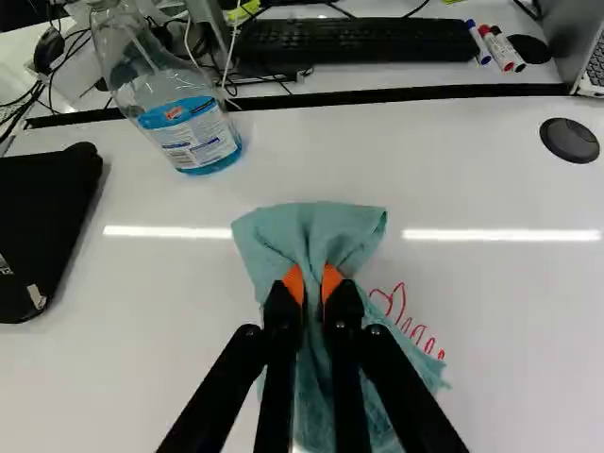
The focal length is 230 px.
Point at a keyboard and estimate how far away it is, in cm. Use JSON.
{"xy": [363, 40], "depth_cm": 39.9}
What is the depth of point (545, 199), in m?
0.301
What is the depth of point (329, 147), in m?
0.360
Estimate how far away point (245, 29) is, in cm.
43.3
